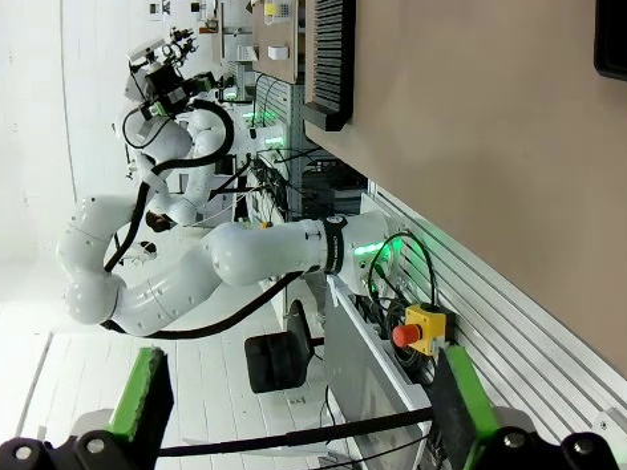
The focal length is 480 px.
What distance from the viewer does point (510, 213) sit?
0.439 meters

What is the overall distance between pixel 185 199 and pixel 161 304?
42.07 inches

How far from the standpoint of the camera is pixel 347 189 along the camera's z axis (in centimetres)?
257.9

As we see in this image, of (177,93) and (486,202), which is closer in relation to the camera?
(486,202)

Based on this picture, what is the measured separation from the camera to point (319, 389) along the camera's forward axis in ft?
11.736

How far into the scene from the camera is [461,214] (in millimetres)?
526

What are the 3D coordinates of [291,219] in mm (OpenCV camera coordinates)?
(-101, -70, 2209)

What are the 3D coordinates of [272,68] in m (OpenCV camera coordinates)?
(-0.191, -0.806, 2.213)

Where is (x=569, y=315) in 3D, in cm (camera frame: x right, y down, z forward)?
(21.8, 6.9, 36.3)

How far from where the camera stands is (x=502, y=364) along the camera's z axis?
2.249ft

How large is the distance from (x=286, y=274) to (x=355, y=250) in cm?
16.1

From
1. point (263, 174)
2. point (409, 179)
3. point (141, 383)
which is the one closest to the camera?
point (141, 383)

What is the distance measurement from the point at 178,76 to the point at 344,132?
0.329 meters

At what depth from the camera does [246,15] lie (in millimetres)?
3937

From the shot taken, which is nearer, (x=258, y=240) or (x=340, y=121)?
(x=340, y=121)

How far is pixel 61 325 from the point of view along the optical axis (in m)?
4.035

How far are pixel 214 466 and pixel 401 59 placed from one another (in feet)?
9.316

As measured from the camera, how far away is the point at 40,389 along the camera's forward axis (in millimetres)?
3173

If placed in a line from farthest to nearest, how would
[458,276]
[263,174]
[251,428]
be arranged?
[251,428], [263,174], [458,276]

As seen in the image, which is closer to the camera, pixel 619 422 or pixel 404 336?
pixel 619 422

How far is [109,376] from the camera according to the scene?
3.494 metres

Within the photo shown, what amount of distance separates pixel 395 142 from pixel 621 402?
46.5cm

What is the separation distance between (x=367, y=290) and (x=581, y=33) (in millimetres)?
812
